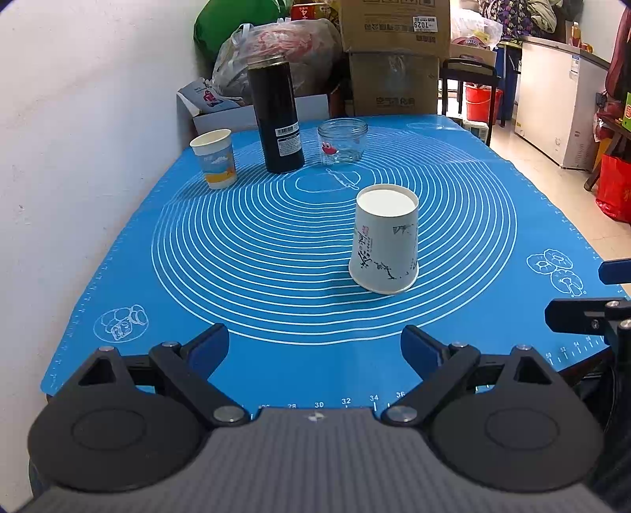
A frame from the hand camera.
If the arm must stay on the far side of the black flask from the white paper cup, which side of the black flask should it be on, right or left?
left
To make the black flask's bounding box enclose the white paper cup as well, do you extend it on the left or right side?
right
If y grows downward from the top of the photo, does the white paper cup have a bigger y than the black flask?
yes
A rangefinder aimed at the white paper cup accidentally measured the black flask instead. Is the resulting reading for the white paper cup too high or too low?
too high
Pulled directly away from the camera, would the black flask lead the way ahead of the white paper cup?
yes
